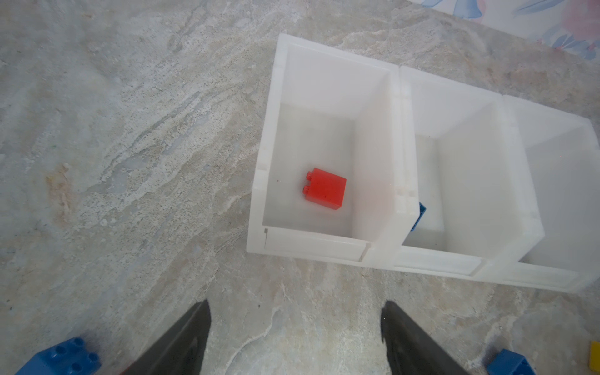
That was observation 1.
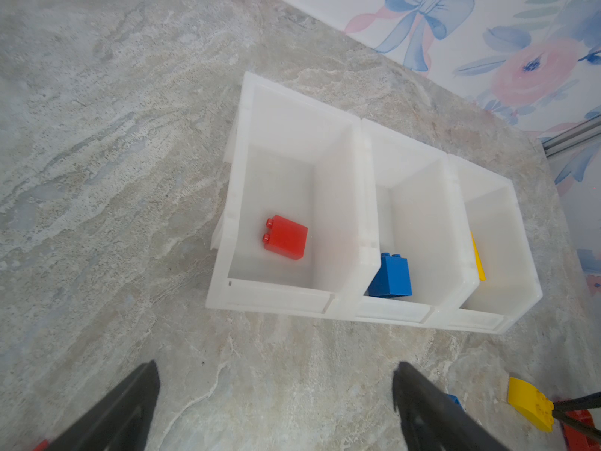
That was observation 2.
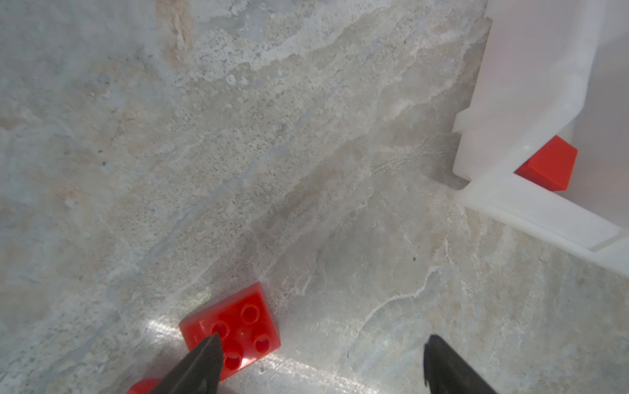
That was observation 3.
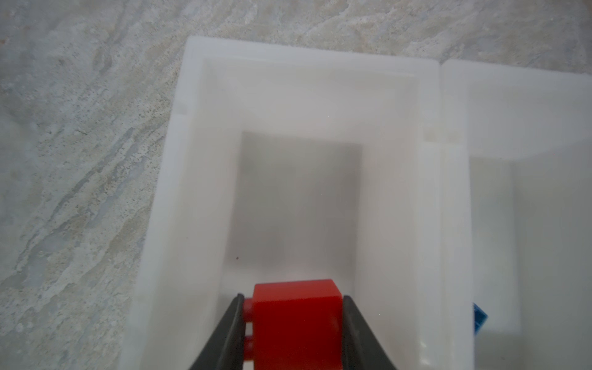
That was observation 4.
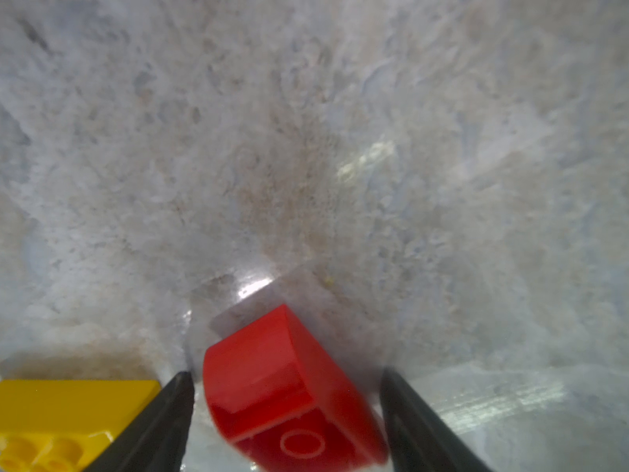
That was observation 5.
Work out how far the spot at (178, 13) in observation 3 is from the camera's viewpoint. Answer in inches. 6.2 inches.
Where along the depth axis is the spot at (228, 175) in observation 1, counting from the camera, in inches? 9.0 inches.
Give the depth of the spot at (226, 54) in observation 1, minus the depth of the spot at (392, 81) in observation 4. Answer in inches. 6.8 inches.
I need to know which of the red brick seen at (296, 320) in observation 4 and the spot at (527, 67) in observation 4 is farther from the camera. The spot at (527, 67) in observation 4.
